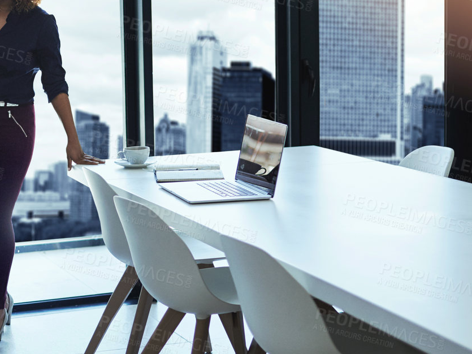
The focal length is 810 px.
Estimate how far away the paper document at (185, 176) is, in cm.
309.4
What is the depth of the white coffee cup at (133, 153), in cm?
347.3
